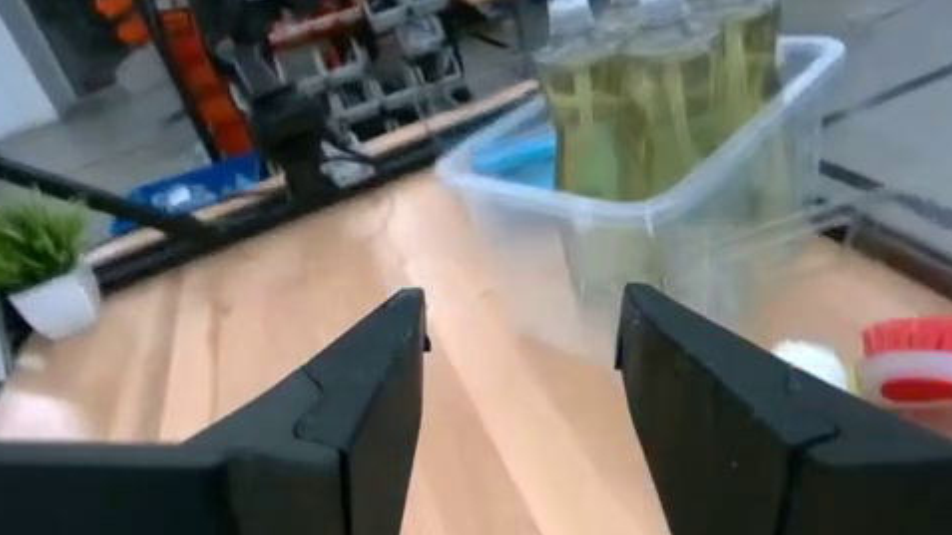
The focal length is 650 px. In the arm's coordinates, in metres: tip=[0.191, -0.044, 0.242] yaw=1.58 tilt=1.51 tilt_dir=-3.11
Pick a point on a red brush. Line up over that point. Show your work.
Red brush: at (933, 366)
Where the gripper would land: below the picture
Offset right in the picture ≈ 0.175 m
Offset up in the picture ≈ 0.165 m
Picture right, in the arm's axes = (cos(yaw), sin(yaw)) = (cos(1.58), sin(1.58)) = (-0.009, 1.000)
Picture up, in the arm's axes = (-sin(yaw), cos(yaw)) = (-1.000, -0.009)
Move = offset right × picture right + offset up × picture up = 0.175 × (-0.009, 1.000) + 0.165 × (-1.000, -0.009) = (-0.167, 0.174) m
Goal = tip + move = (0.191, -0.044) + (-0.167, 0.174) = (0.024, 0.130) m
Length of the move = √((-0.167)² + 0.174²) = 0.241 m
Lined up to begin with (within 0.02 m)? 0.241 ≥ 0.02, so no
